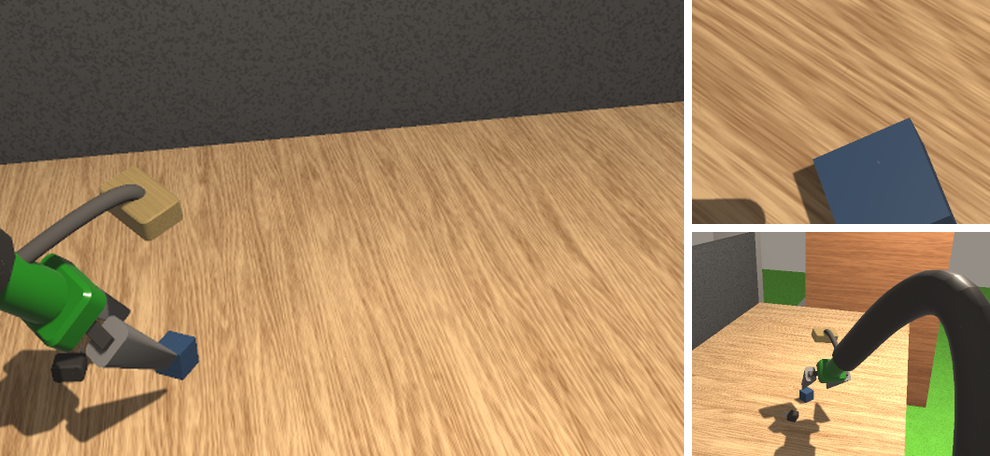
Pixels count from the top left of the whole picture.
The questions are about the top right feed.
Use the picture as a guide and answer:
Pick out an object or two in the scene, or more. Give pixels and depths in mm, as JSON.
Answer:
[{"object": "block", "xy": [885, 194], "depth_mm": 173}]

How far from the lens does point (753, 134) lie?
22.3 cm

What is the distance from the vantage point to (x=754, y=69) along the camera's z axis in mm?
230

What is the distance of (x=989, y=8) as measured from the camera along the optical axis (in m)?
0.214

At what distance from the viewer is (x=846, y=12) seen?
228 mm
